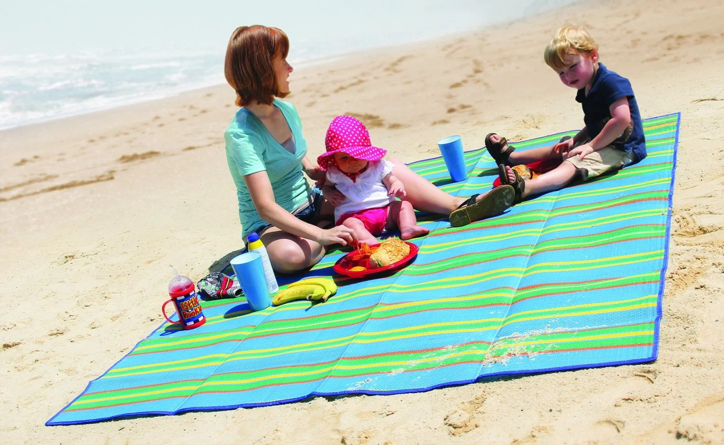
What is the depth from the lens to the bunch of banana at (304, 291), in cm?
371.1
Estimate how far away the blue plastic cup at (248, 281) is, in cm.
365.4
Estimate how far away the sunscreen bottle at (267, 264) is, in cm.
375.7
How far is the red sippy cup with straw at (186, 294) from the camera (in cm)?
367.0
